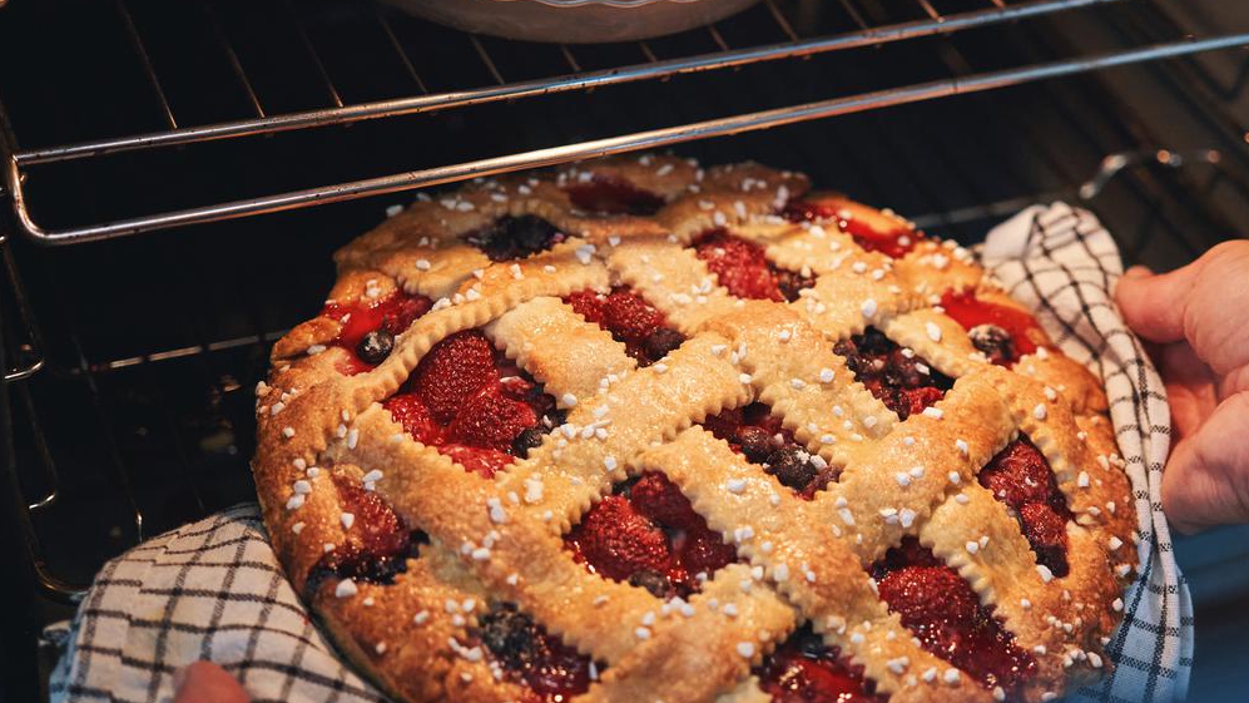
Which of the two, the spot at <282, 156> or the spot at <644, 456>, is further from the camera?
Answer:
Between the spot at <282, 156> and the spot at <644, 456>, the more distant from the lens is the spot at <282, 156>.
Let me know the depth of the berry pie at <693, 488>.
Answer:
The camera is separated from the berry pie at <693, 488> by 68.5 centimetres.
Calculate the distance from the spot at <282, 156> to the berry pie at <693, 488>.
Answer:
The 3D distance between the spot at <282, 156> and the berry pie at <693, 488> comes to 29.7 centimetres.
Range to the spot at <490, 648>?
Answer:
The spot at <490, 648> is at a depth of 65.7 centimetres.
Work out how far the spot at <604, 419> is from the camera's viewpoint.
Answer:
The depth at the spot at <604, 419> is 69.7 centimetres.
